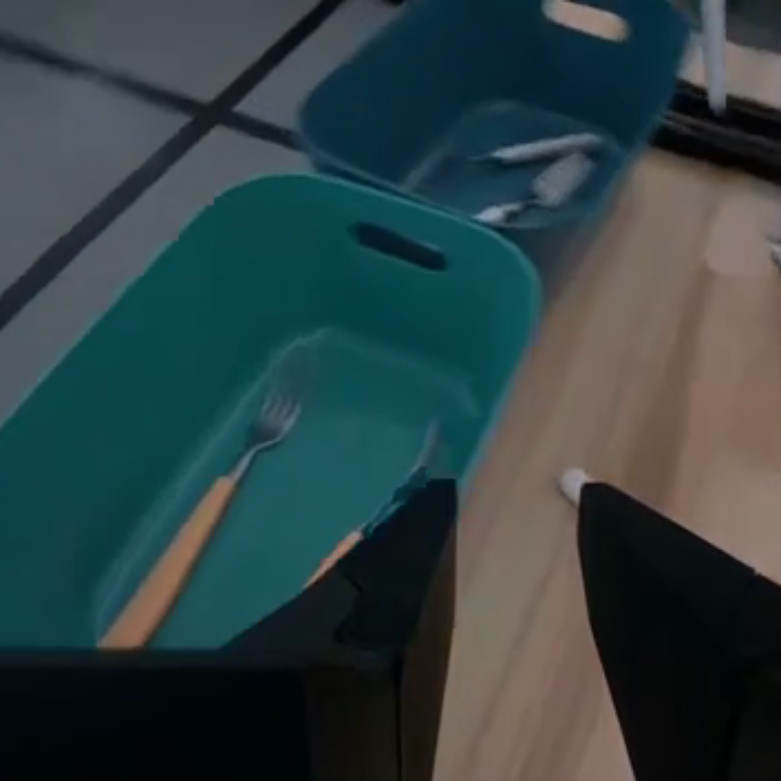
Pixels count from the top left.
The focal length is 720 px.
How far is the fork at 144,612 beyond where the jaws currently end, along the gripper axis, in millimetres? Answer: Estimated 204 millimetres.
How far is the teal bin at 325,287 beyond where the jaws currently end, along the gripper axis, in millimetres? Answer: Estimated 344 millimetres.
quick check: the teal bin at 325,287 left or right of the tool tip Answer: From what I can see, left.
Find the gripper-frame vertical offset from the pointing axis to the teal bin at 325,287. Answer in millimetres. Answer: Move 32 millimetres down.
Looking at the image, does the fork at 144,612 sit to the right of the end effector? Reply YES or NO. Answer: NO
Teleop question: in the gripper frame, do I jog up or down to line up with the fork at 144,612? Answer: Shift down.
